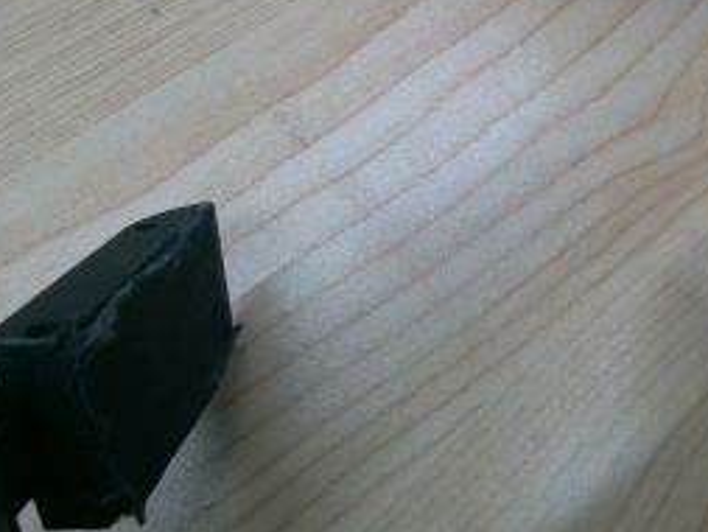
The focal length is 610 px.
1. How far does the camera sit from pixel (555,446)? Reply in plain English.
Its depth is about 0.089 m.
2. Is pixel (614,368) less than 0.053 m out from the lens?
no
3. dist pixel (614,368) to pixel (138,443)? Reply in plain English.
Roughly 0.068 m.
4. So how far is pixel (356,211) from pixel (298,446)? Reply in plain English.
Looks like 0.040 m.
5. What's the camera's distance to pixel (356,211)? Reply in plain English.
0.108 m from the camera.
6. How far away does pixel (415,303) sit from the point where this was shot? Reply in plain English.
Looks like 0.100 m.
